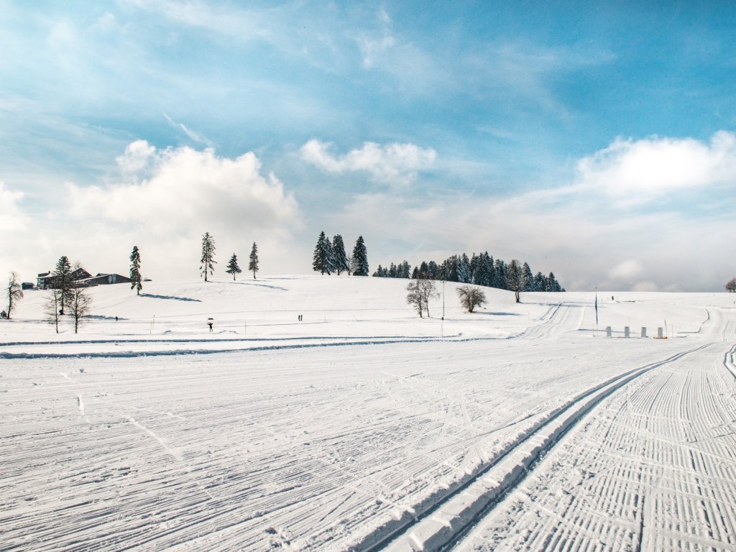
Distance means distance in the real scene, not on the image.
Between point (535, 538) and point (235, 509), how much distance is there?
93.0 inches

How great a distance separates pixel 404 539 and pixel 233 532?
4.12 ft

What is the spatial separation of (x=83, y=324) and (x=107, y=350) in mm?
35924

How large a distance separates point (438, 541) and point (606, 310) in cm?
6456

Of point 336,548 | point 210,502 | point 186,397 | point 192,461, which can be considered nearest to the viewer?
point 336,548

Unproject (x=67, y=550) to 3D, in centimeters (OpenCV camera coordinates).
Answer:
(-201, 184, 227)

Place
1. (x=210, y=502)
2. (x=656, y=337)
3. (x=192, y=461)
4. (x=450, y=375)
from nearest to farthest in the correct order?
(x=210, y=502)
(x=192, y=461)
(x=450, y=375)
(x=656, y=337)

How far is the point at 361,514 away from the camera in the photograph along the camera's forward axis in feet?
8.93

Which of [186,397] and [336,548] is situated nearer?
[336,548]

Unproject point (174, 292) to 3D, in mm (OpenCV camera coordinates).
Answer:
(-36032, 3142, 63062)

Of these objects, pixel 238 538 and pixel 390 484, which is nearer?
pixel 238 538

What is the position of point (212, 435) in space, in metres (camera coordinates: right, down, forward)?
(-1.98, 2.03, 4.32)

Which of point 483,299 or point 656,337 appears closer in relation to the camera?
point 656,337

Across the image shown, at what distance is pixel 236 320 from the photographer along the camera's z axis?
39.4 meters

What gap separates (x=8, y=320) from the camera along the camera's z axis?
42.1 meters

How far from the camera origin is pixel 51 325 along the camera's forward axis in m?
38.6

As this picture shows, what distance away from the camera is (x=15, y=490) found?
9.75 ft

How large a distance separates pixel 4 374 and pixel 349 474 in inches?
340

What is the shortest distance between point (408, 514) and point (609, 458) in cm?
278

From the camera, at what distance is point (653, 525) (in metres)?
2.75

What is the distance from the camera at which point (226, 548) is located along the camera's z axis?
2342mm

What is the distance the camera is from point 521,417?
5.23 metres

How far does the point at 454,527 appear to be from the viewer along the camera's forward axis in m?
2.62
